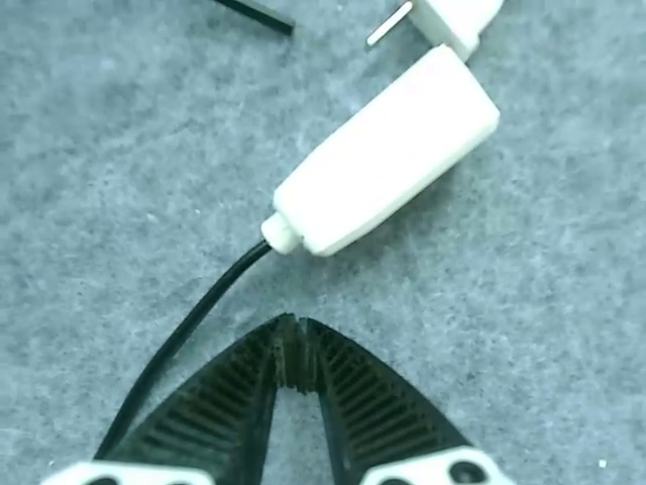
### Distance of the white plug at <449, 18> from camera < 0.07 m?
no

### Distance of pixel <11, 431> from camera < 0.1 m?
no

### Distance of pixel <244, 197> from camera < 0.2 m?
yes

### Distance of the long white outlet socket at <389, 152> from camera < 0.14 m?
yes

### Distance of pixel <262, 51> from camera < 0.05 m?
no

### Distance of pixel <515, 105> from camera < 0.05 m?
no

